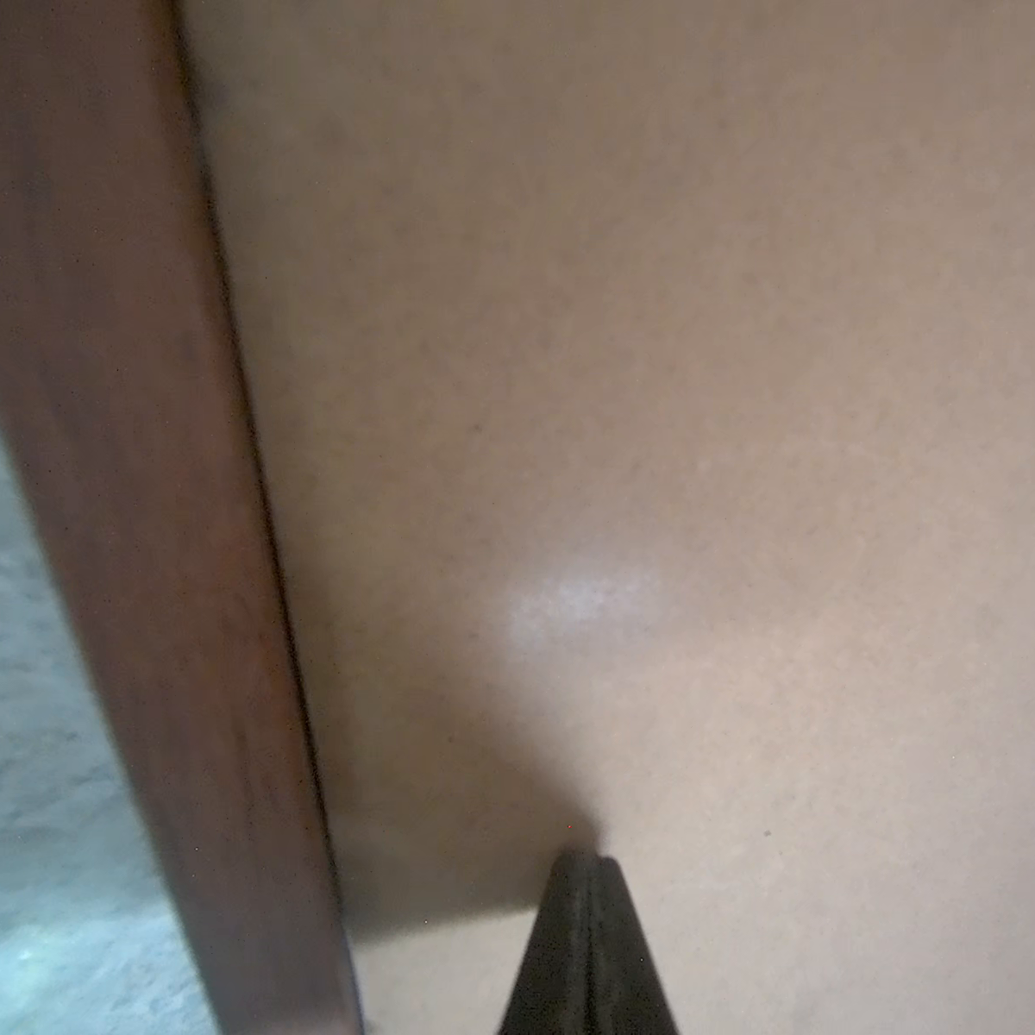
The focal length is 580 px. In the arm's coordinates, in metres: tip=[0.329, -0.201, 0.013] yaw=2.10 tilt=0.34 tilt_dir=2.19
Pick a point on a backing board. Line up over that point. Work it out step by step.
Backing board: at (806, 404)
Spot straight below the gripper: (572, 879)
Offset right in the image ≈ 0.028 m
Offset up in the image ≈ 0.070 m
Image right, in the arm's axes = (cos(yaw), sin(yaw)) = (cos(2.10), sin(2.10)) = (-0.505, 0.863)
Image up, in the arm's axes = (-sin(yaw), cos(yaw)) = (-0.863, -0.505)
Move = offset right × image right + offset up × image up = 0.028 × (-0.505, 0.863) + 0.070 × (-0.863, -0.505) = (-0.075, -0.011) m
Goal = tip + move = (0.329, -0.201) + (-0.075, -0.011) = (0.254, -0.212) m
Length of the move = √((-0.075)² + (-0.011)²) = 0.076 m
Lined up before the move (within 0.02 m)? 0.076 ≥ 0.02, so no
